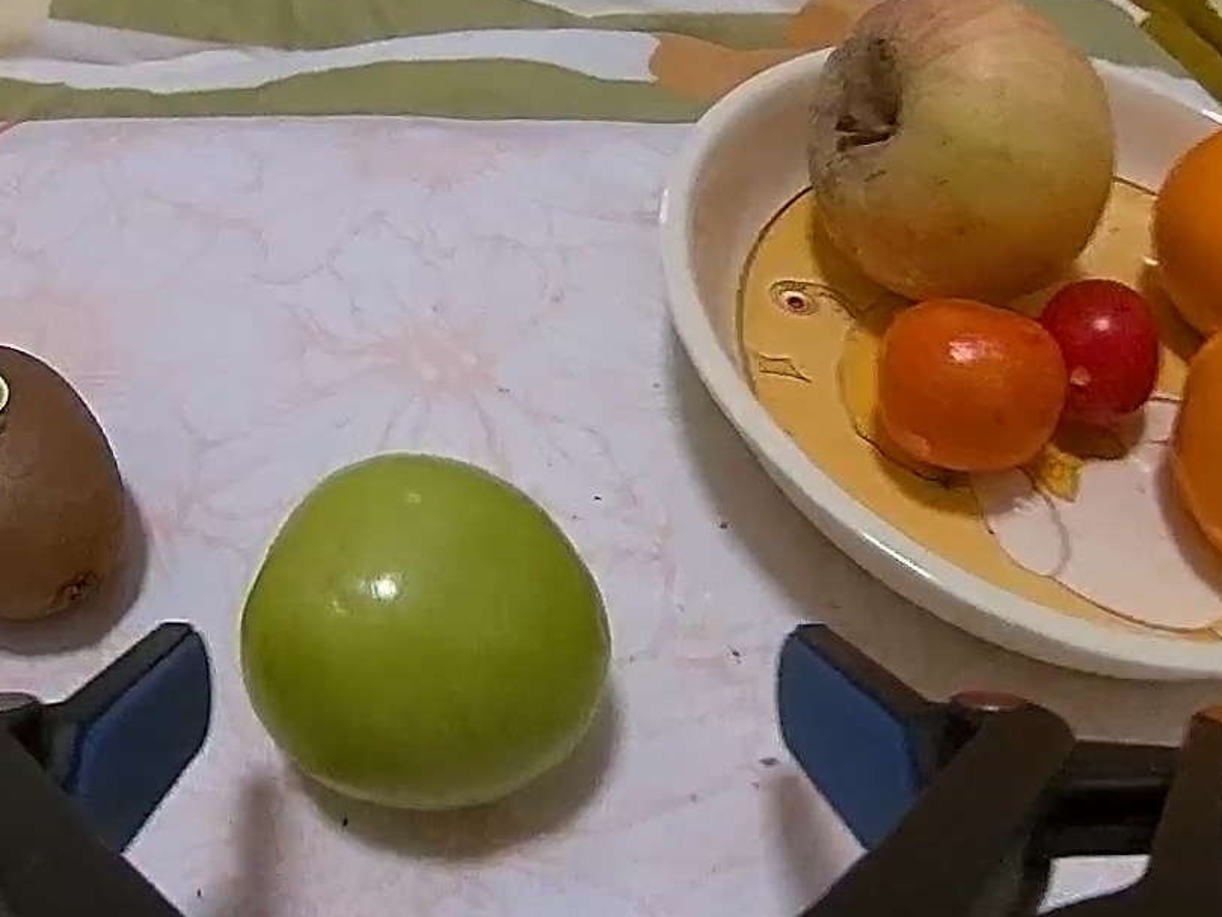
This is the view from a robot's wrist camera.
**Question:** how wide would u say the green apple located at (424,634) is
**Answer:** Roughly 0.054 metres.

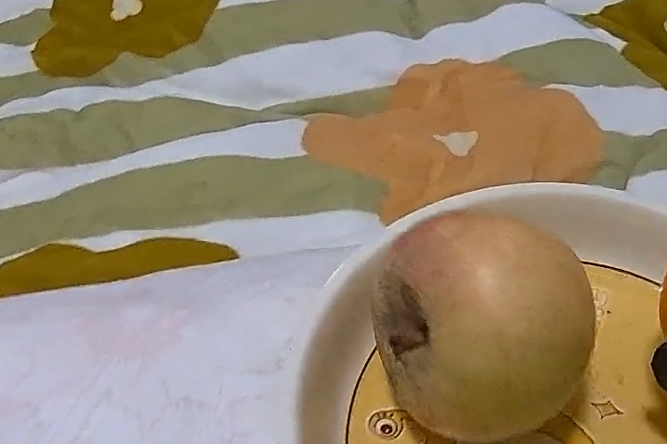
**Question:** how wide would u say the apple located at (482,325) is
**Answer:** Roughly 0.069 metres.

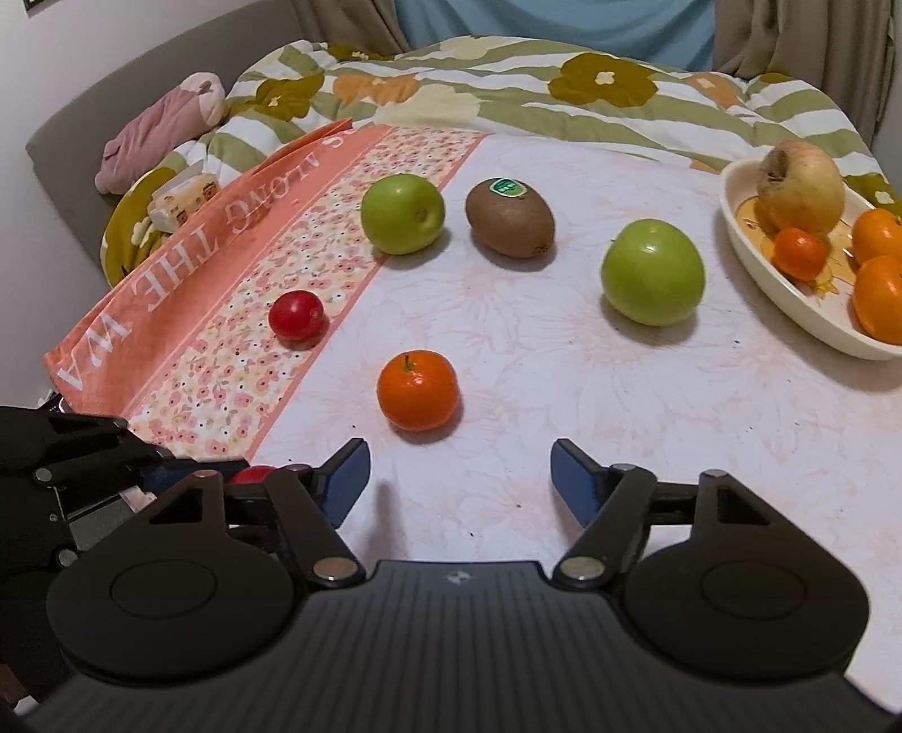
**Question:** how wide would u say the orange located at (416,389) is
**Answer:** Roughly 0.037 metres.

